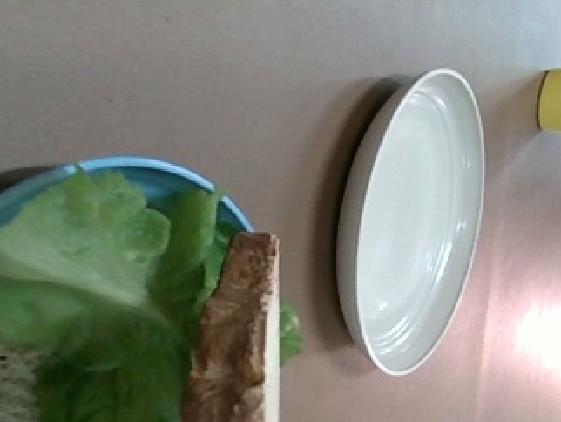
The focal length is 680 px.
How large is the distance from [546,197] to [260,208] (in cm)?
58.8

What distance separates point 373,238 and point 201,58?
19.1cm

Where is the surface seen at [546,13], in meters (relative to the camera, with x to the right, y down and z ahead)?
(0.261, -0.192, 0.691)

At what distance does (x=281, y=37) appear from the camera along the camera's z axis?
0.329 meters

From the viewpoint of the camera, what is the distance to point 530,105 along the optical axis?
0.693 m

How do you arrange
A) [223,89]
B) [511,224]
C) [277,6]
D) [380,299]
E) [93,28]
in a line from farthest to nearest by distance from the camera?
[511,224]
[380,299]
[277,6]
[223,89]
[93,28]

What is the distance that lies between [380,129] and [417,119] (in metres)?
0.078

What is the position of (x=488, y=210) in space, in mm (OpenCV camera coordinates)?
(193, 0, 634)

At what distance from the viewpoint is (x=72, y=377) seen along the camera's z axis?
220 millimetres

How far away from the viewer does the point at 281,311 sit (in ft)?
0.849

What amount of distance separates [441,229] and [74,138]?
1.139 feet

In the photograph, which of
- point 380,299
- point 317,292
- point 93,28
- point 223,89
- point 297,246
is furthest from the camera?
point 380,299

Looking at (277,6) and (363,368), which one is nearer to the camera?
(277,6)

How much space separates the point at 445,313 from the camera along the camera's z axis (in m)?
0.518

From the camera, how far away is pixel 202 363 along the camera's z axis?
13.4 centimetres

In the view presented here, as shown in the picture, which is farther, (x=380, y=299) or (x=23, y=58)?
(x=380, y=299)

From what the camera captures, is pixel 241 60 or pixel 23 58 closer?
pixel 23 58

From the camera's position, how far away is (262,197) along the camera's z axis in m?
0.332

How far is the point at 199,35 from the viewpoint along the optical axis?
0.281 metres

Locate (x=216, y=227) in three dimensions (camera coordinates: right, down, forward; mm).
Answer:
(-25, 7, 261)

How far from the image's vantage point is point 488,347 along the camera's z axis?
2.343ft

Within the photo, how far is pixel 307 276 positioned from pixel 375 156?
0.076 metres

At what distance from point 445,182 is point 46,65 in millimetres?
350
